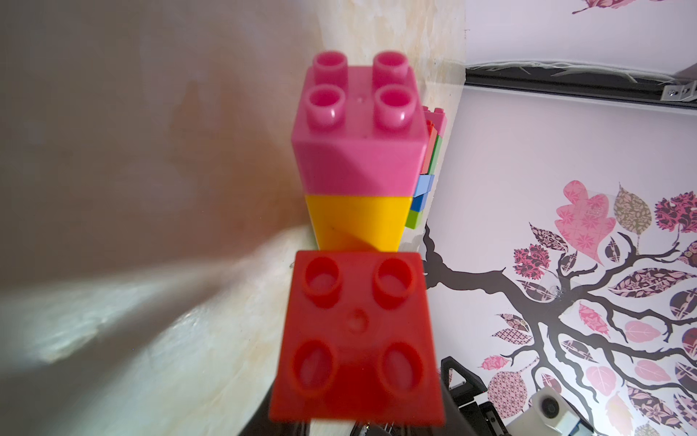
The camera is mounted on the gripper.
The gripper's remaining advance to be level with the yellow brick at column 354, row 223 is 9 mm.
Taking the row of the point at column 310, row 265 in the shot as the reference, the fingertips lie below it.
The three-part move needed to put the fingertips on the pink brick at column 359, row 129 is 2 mm to the right, 77 mm up and 0 mm back.
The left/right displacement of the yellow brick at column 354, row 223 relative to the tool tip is 1 mm to the right.
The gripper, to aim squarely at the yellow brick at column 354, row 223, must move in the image up.
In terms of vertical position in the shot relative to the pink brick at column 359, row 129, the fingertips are further down.
